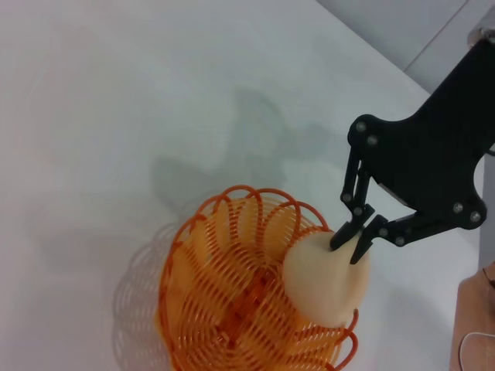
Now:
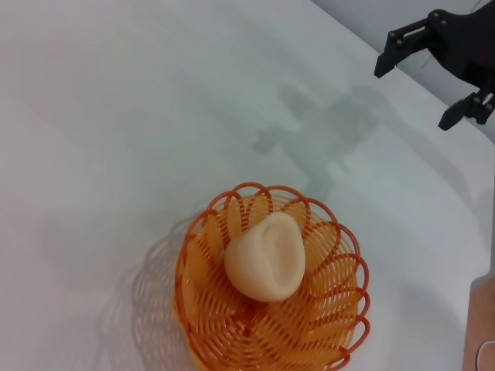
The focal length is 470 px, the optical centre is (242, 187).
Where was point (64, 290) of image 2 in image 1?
[40, 300]
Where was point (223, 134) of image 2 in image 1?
[211, 132]
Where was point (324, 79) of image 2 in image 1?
[317, 74]
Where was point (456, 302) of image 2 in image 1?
[446, 308]
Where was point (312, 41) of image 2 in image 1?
[305, 33]
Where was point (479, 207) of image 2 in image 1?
hidden
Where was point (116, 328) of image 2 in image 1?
[95, 341]
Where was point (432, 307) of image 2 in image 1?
[422, 313]
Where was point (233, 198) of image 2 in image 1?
[222, 201]
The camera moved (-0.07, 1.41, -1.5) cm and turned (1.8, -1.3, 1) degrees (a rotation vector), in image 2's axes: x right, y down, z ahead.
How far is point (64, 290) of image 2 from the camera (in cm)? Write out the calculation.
Match in image 1: (40, 300)
Lens distortion: small
Corrected for the turn = (40, 300) rotated by (-1.8, 1.3, -1) degrees = (53, 318)
Parallax in y = 318 - 290 = 28 px
Pixels from centre = 318 - 187 = 131 px
Depth = (focal length * move down - pixels from centre * move ahead) / parallax = (470 * 1.41 - 131 * (-1.5)) / 28 = (662.7 - (-196.5)) / 28 = 859.2 / 28 = 30.7 cm
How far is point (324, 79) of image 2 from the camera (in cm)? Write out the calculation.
Match in image 1: (317, 74)
Lens distortion: small
Corrected for the turn = (317, 74) rotated by (-1.8, 1.3, -1) degrees = (326, 88)
Parallax in y = 88 - 79 = 9 px, too small to triangulate
Depth ~ 58.6 cm
